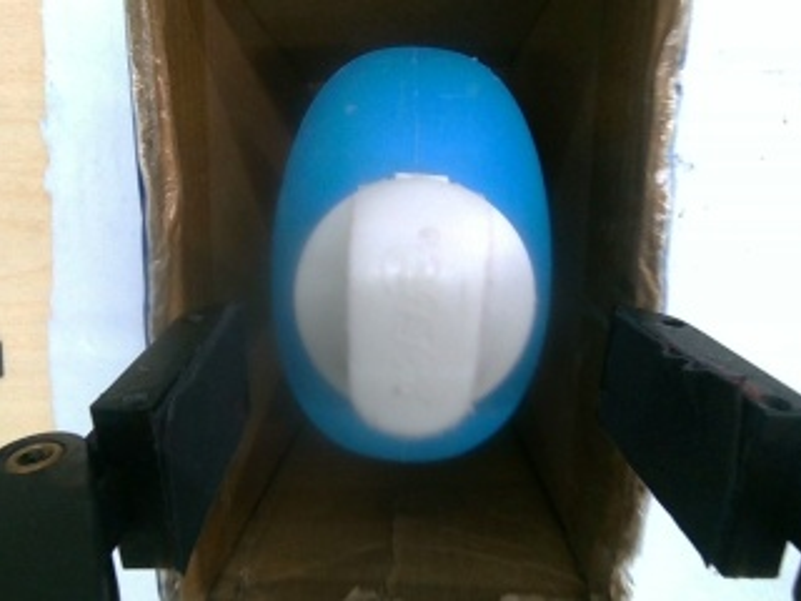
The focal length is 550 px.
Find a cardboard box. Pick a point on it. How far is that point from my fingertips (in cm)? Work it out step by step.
Where the fingertips would meet: at (415, 337), depth ≈ 11.4 cm
Cardboard box: at (506, 522), depth ≈ 13.6 cm
Ahead = object depth − fingertip depth = 13.6 − 11.4 = 2.2 cm
Right of the fingertips ≈ 2.5 cm
Down from the fingertips ≈ 4.8 cm
Straight-line distance = √(ahead² + right² + down²) = √(2.2² + 2.5² + 4.8²) = 5.8 cm
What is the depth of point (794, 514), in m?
0.065
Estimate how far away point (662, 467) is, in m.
0.079
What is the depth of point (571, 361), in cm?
13.4
